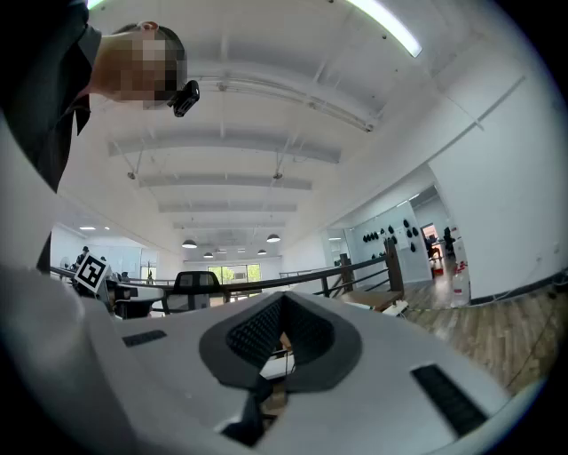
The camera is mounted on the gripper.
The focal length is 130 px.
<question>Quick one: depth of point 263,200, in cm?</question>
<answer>484.9cm, roughly.</answer>
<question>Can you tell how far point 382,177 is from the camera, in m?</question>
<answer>The depth is 2.103m.</answer>
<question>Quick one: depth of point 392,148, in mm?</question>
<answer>Maybe 1822mm.</answer>
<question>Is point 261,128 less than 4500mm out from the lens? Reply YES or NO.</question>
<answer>YES</answer>
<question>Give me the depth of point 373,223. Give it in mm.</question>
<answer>Maybe 4228mm.</answer>
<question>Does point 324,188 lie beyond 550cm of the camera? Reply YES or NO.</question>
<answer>NO</answer>
